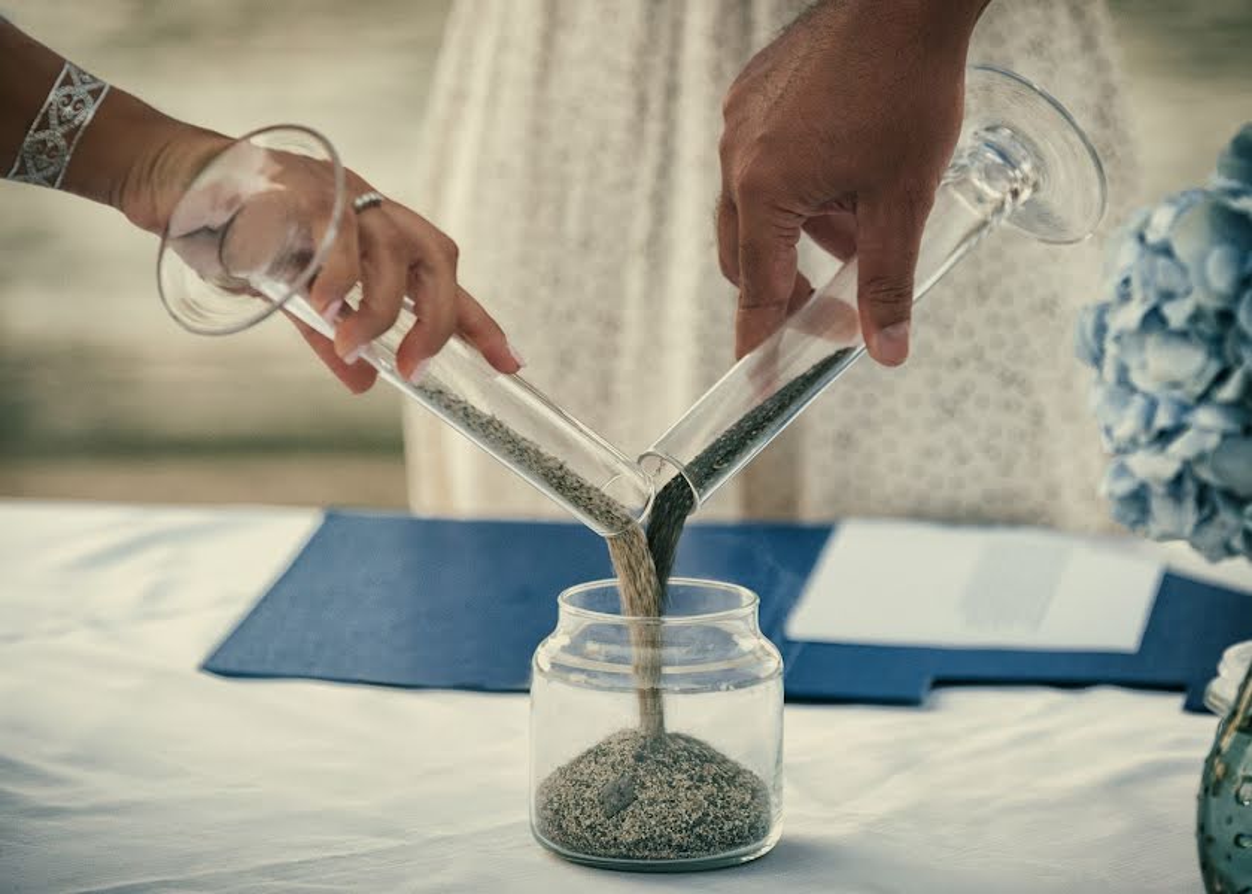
Question: Do you know how wide the glass jar at (x=656, y=730) is? Roughly is fine.
Answer: 9 cm.

Question: As seen in the photo, which lies farther from the camera: the glass jar at (x=656, y=730) or the white paper card at (x=977, y=589)?
Answer: The white paper card.

